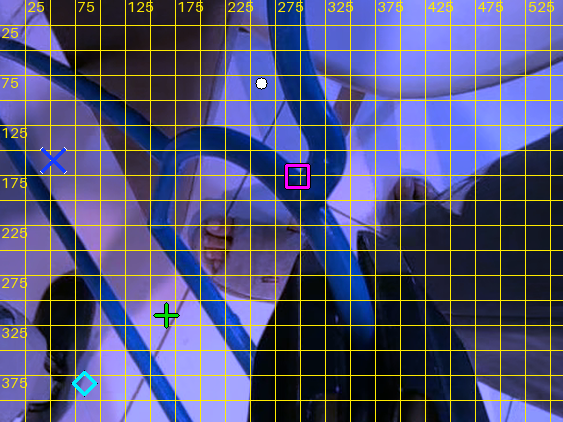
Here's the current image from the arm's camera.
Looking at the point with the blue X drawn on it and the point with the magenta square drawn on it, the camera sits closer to the point with the magenta square drawn on it.
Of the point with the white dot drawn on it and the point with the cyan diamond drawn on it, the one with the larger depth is the point with the white dot drawn on it.
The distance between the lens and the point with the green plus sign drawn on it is 0.643 m.
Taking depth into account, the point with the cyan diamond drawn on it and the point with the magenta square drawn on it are 0.638 m apart.
